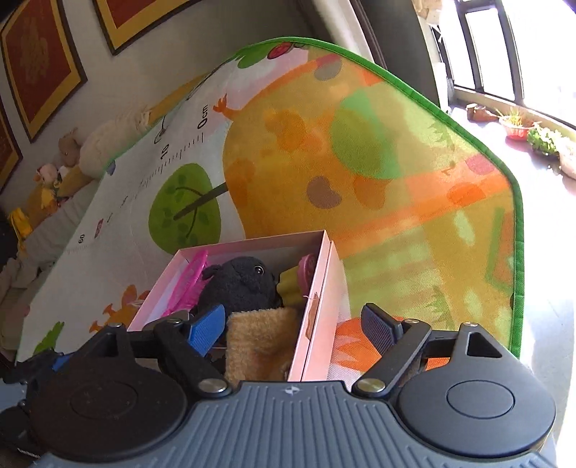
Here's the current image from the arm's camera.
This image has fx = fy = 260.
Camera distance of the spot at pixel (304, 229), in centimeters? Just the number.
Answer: 30.0
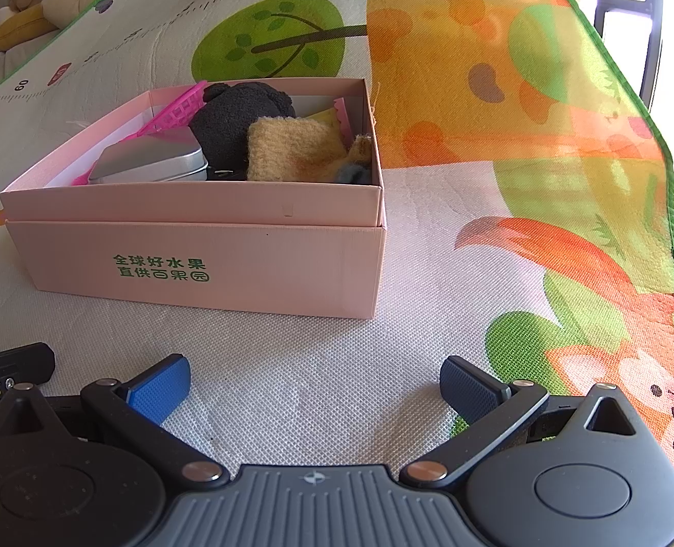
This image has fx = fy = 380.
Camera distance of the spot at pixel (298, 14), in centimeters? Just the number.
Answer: 31.3
